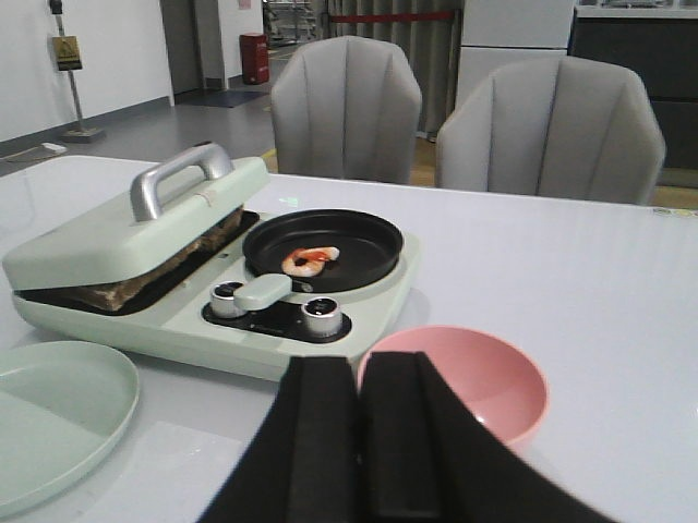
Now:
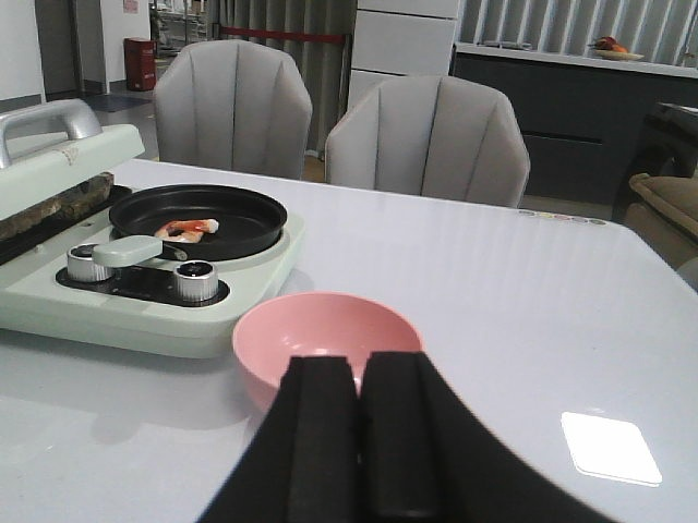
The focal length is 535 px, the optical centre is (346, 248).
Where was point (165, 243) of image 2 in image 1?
[293, 279]
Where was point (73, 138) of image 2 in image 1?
[210, 179]
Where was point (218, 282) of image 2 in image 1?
[342, 316]
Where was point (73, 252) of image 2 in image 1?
[216, 291]
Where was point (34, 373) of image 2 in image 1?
[188, 397]
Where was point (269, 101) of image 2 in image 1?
[379, 95]
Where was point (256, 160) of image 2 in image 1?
[367, 154]
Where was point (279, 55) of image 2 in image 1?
[388, 47]
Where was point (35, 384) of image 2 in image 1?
[190, 408]
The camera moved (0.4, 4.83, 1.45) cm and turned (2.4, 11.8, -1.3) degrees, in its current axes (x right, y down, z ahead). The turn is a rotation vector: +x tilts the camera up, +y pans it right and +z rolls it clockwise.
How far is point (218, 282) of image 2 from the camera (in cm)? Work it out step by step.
Match in image 1: (342, 316)
Lens distortion: small
Without the rotation = (342, 316) rotated by (-2.4, -11.8, 1.3) degrees = (228, 339)
Disparity in y = 339 - 282 = 57 px
Pixels from centre = 339 - 248 = 91 px
Depth = (focal length * move down - pixels from centre * move ahead) / disparity = (535 * 4.83 - 91 * 1.45) / 57 = (2584.05 - 131.95) / 57 = 2452.1 / 57 = 43.0 cm
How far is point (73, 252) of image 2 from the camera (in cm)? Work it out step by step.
Match in image 1: (216, 291)
Lens distortion: small
Without the rotation = (216, 291) rotated by (-2.4, -11.8, 1.3) degrees = (89, 313)
Disparity in y = 313 - 252 = 61 px
Pixels from centre = 313 - 248 = 65 px
Depth = (focal length * move down - pixels from centre * move ahead) / disparity = (535 * 4.83 - 65 * 1.45) / 61 = (2584.05 - 94.25) / 61 = 2489.8 / 61 = 40.8 cm
